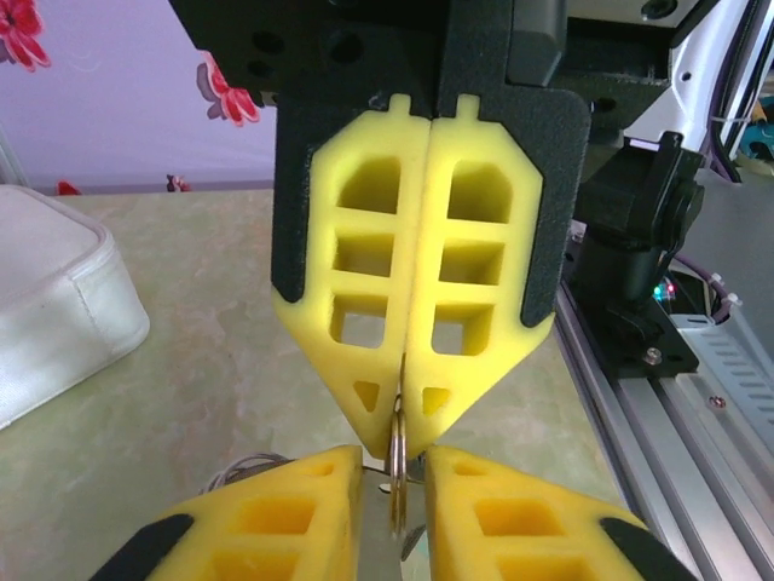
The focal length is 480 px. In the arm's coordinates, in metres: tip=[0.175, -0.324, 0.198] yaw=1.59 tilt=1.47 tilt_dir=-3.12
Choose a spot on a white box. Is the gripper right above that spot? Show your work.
White box: at (47, 303)
Spot straight below the gripper: (392, 438)
Offset right in the picture ≈ -0.248 m
Offset up in the picture ≈ 0.199 m
Picture right, in the arm's axes = (cos(yaw), sin(yaw)) = (cos(1.59), sin(1.59)) = (-0.019, 1.000)
Picture up, in the arm's axes = (-sin(yaw), cos(yaw)) = (-1.000, -0.019)
Move = offset right × picture right + offset up × picture up = -0.248 × (-0.019, 1.000) + 0.199 × (-1.000, -0.019) = (-0.194, -0.252) m
Goal = tip + move = (0.175, -0.324) + (-0.194, -0.252) = (-0.019, -0.576) m
Length of the move = √((-0.194)² + (-0.252)²) = 0.318 m
Lined up (within 0.02 m)? 0.318 ≥ 0.02, so no
